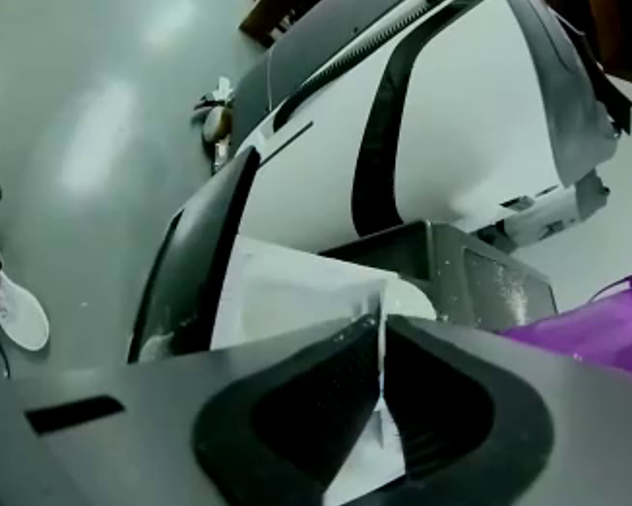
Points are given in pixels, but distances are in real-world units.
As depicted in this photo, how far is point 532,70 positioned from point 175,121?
107.9 cm

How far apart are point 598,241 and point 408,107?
4.391ft

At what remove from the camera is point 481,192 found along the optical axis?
424 millimetres

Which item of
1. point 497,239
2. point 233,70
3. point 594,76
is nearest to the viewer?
point 594,76

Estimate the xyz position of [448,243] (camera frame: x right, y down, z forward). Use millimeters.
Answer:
(111, -5, 233)

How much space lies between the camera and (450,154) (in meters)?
0.39

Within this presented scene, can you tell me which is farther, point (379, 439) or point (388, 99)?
point (388, 99)

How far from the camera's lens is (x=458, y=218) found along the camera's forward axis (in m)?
0.51

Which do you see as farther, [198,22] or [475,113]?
[198,22]

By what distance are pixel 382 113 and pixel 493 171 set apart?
0.682ft

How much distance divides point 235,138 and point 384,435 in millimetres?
779

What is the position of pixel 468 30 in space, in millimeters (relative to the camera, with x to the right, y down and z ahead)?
(217, -327, 310)

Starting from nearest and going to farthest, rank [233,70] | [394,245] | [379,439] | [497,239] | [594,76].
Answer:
1. [379,439]
2. [394,245]
3. [594,76]
4. [497,239]
5. [233,70]

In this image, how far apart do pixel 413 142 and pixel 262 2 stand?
4.830 feet

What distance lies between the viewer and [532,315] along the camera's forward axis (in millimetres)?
365

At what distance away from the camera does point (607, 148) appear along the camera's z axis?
329mm

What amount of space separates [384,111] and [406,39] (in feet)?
0.44

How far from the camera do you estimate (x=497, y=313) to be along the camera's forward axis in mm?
274

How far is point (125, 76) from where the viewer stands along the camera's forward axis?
2.809 ft

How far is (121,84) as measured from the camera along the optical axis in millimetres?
845

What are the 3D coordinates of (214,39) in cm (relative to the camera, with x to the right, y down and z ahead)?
(-51.9, -92.8, 111.8)

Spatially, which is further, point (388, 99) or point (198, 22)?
point (198, 22)

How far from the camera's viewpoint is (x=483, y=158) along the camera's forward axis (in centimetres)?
36.9
